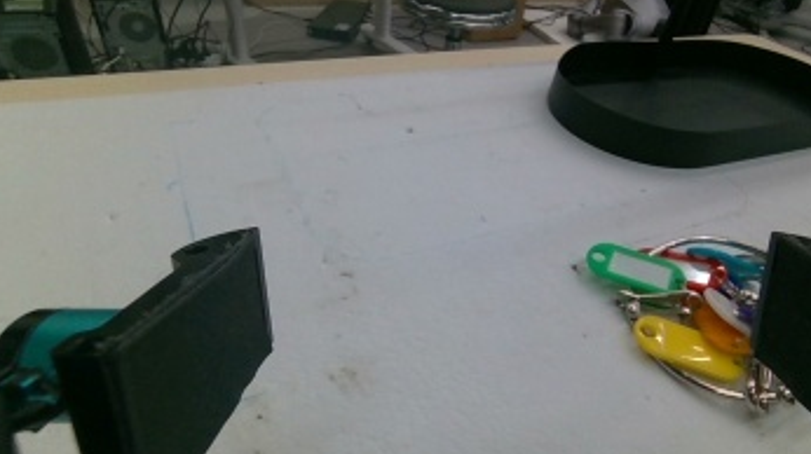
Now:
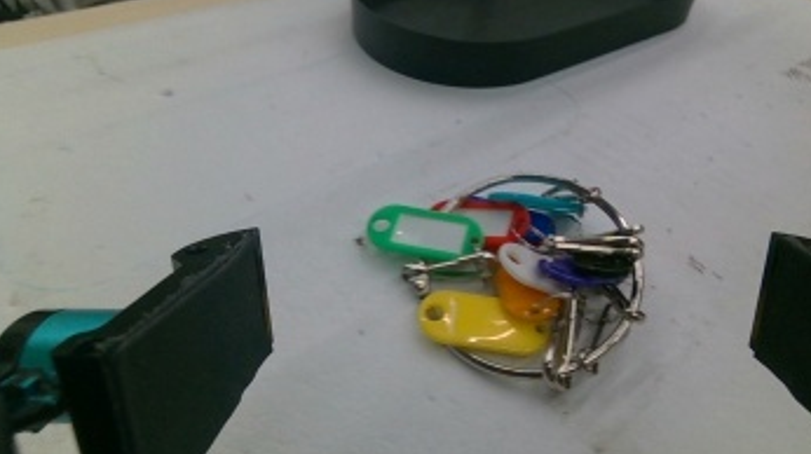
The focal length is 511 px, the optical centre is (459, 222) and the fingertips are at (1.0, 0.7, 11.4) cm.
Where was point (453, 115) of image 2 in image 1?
[638, 185]
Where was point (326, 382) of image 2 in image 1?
[562, 367]
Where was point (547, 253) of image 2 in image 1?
[740, 303]
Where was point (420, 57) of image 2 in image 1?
[610, 133]
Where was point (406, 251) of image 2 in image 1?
[619, 280]
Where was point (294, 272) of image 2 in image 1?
[526, 281]
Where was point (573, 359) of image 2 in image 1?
[772, 389]
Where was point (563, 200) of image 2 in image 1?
[753, 264]
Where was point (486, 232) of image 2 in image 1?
[687, 277]
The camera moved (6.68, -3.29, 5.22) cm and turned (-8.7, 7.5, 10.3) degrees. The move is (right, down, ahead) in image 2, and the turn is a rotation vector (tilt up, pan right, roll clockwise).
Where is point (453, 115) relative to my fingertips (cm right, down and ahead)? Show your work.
In image 1: (638, 185)
Lens distortion: small
Without the rotation = (638, 185) rotated by (8.7, -7.5, -10.3) degrees = (554, 83)
Shift in x = 554 - 453 = 101 px
Pixels from centre = 554 - 459 = 95 px
Depth = (focal length * move right - pixels from centre * move ahead) / shift = (511 * 6.68 - 95 * 5.22) / 101 = (3413.48 - 495.9) / 101 = 2917.58 / 101 = 28.9 cm
Right of the camera = (x - centre x) * depth / focal length = (453 - 459) * 28.9 / 511 = -0.3 cm
Down from the camera = (y - centre y) * depth / focal length = (115 - 222) * 28.9 / 511 = -6.1 cm
From the fingertips = (right, down, depth) - fingertips = (-0.3, -6.1, 28.9) - (1.0, 0.7, 11.4) = (-1.3, -6.8, 17.5) cm
Would the fingertips close on that exact spot? no
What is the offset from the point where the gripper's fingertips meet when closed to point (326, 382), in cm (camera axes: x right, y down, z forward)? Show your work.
In image 1: (562, 367)
Lens distortion: small
Without the rotation = (562, 367) rotated by (8.7, -7.5, -10.3) degrees = (508, 271)
Shift in x = 508 - 326 = 182 px
Pixels from centre = 508 - 459 = 49 px
Depth = (focal length * move right - pixels from centre * move ahead) / shift = (511 * 6.68 - 49 * 5.22) / 182 = (3413.48 - 255.78) / 182 = 3157.7 / 182 = 17.3 cm
Right of the camera = (x - centre x) * depth / focal length = (326 - 459) * 17.3 / 511 = -4.5 cm
Down from the camera = (y - centre y) * depth / focal length = (382 - 222) * 17.3 / 511 = 5.4 cm
From the fingertips = (right, down, depth) - fingertips = (-4.5, 5.4, 17.3) - (1.0, 0.7, 11.4) = (-5.5, 4.7, 5.9) cm
Would the fingertips close on that exact spot? no
